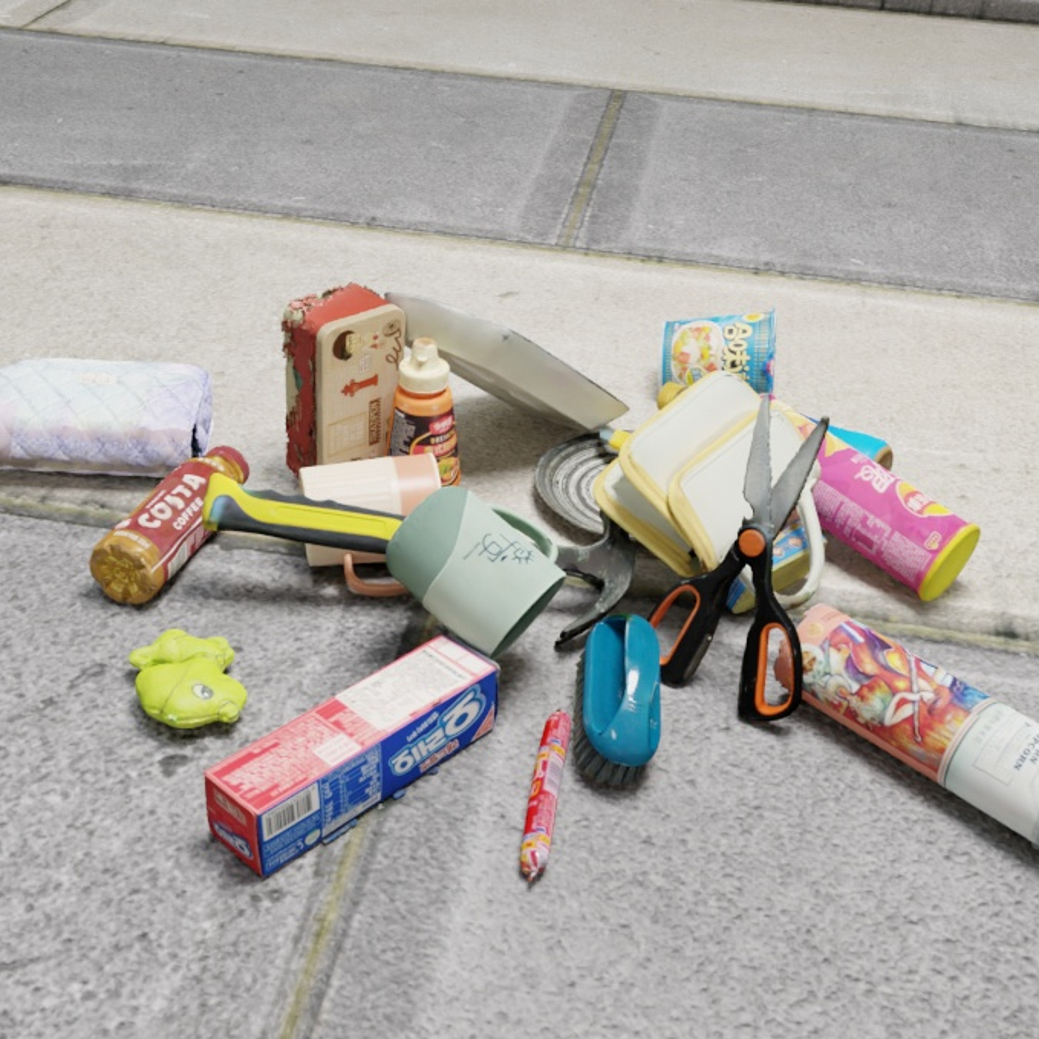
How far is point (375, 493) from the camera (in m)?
1.06
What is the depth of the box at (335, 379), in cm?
117.8
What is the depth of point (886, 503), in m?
1.11
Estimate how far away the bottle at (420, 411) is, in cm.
116.0
